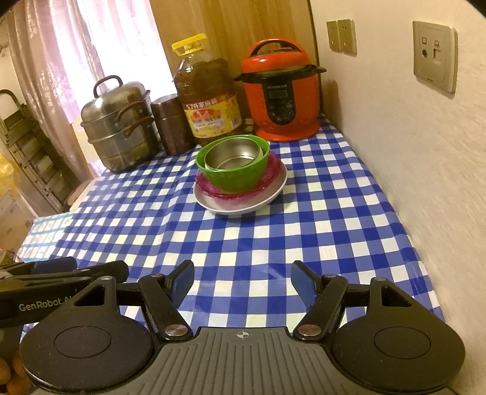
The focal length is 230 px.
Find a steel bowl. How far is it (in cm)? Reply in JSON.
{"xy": [235, 152], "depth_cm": 49.3}
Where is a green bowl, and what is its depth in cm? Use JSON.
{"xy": [240, 180], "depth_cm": 42.0}
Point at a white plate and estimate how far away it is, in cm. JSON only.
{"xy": [247, 204], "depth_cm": 41.6}
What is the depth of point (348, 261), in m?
0.322
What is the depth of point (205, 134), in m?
0.657
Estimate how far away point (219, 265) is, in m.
0.374
